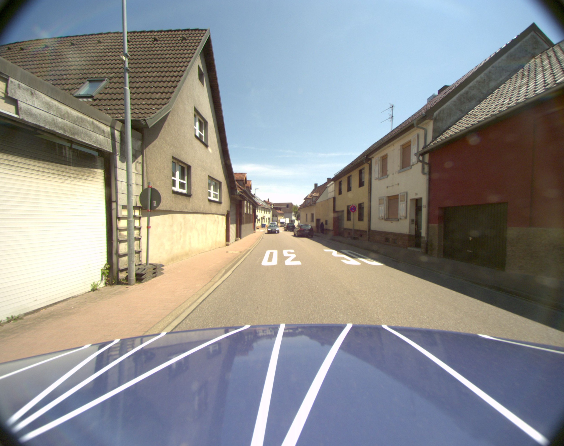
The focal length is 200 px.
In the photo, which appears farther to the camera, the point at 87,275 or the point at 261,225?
the point at 261,225

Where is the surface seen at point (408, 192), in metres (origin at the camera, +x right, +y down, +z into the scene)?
(6.55, -1.70, 10.33)

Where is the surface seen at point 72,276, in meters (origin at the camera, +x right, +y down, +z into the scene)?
(-4.12, 1.00, 3.87)

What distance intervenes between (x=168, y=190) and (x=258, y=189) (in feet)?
106

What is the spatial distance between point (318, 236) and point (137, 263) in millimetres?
19622

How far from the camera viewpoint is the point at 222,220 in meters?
11.9

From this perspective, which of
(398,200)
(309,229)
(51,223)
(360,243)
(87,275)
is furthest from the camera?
(309,229)

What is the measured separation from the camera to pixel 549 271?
499 centimetres

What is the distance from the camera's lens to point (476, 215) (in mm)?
7050

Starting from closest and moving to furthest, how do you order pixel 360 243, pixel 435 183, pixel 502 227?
pixel 502 227 → pixel 435 183 → pixel 360 243

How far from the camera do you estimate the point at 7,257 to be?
303 cm

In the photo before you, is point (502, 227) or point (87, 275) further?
point (502, 227)

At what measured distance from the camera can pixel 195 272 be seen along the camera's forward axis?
21.2 feet

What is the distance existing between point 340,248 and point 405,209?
14.4ft

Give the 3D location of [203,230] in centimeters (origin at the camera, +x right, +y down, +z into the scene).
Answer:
(-370, 24, 927)

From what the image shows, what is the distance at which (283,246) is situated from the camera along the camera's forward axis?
45.7 feet

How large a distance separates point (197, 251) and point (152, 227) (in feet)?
9.71

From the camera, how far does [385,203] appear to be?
492 inches

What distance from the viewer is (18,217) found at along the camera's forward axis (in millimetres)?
3154

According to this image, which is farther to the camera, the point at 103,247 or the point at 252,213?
the point at 252,213

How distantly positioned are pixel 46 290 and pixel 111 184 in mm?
2337

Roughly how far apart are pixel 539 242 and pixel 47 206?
1110 centimetres

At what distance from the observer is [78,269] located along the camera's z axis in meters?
4.00
